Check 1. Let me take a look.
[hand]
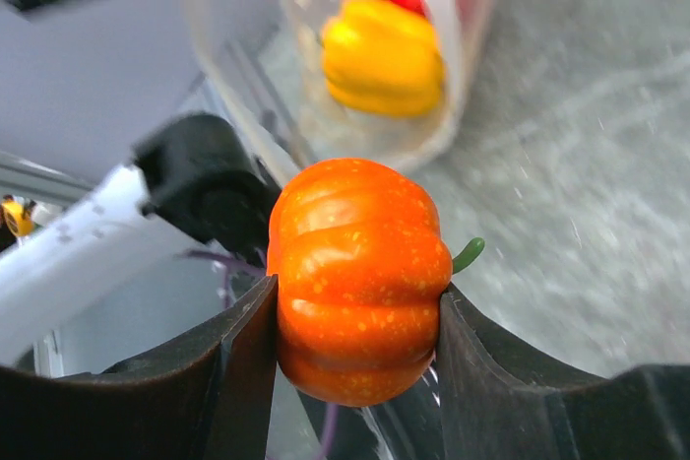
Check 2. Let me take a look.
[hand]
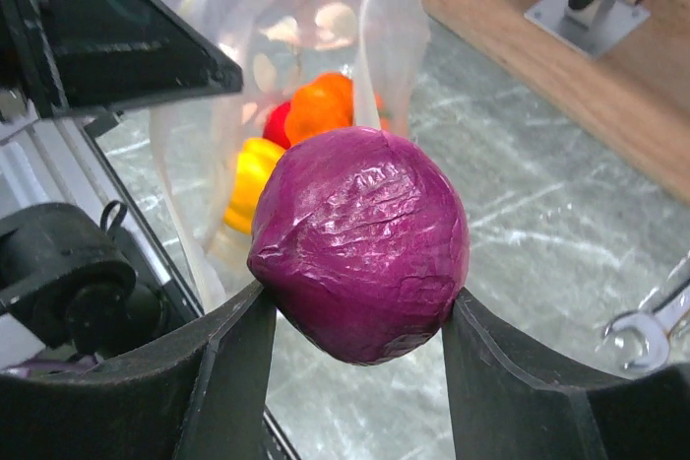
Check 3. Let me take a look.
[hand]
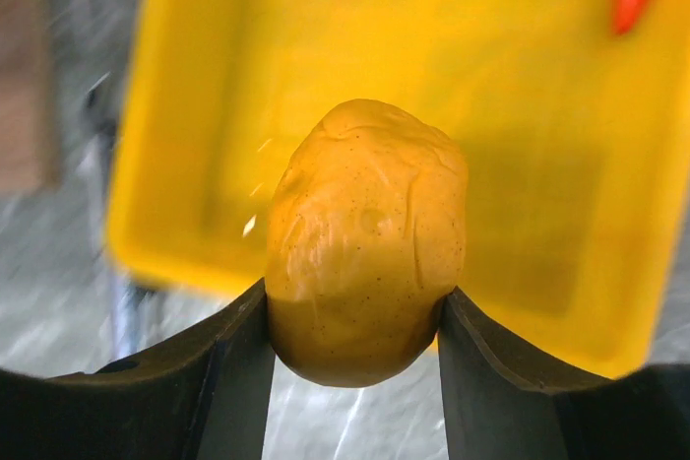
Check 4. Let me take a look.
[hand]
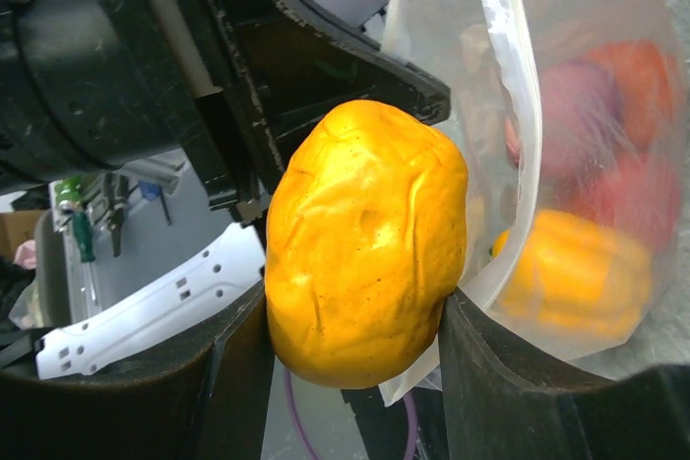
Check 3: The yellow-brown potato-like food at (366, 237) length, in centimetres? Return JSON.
{"result_cm": 8.5}
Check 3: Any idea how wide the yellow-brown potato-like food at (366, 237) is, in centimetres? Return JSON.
{"result_cm": 5.6}
